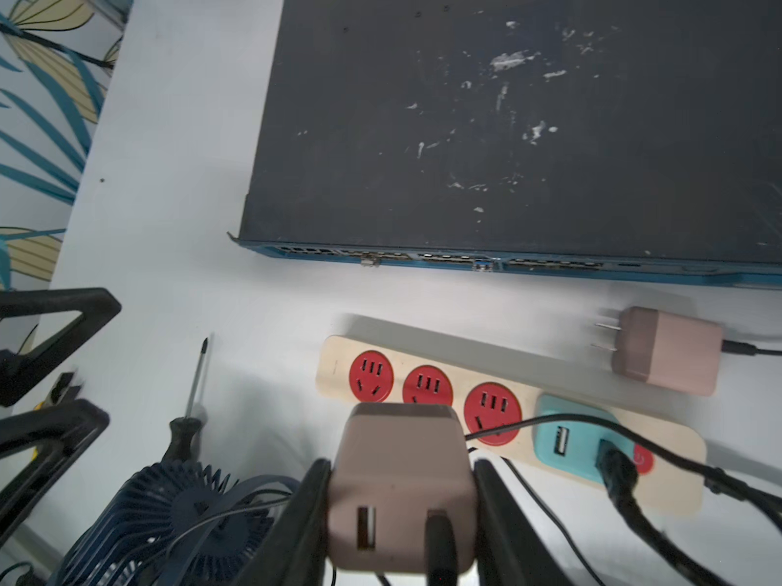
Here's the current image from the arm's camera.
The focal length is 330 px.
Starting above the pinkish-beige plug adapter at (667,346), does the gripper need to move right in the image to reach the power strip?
No
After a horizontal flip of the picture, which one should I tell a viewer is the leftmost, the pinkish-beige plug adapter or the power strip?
The pinkish-beige plug adapter
